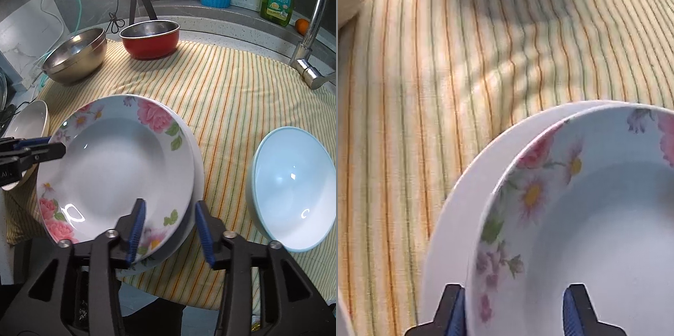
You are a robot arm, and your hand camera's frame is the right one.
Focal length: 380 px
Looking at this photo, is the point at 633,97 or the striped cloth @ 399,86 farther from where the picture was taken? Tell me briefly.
The point at 633,97 is more distant.
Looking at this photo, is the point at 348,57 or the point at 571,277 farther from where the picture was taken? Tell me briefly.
The point at 348,57 is more distant.
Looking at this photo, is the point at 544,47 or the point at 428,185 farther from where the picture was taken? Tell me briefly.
The point at 544,47 is more distant.
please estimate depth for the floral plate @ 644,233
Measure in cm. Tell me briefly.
17.2 cm, roughly.
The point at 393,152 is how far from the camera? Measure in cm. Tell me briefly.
It's about 17.3 cm away.
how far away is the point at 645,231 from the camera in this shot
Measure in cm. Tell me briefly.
That's 17.2 cm.
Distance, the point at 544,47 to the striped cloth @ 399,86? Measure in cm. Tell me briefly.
roughly 9.1 cm
